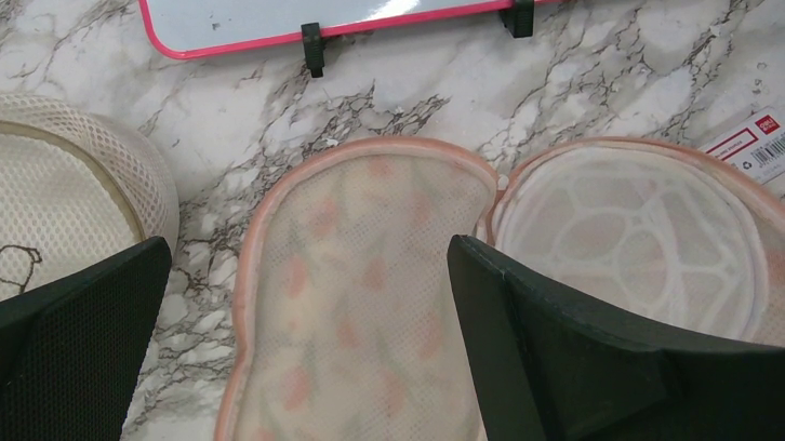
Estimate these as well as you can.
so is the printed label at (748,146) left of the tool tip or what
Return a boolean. False
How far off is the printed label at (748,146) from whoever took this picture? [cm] Approx. 29cm
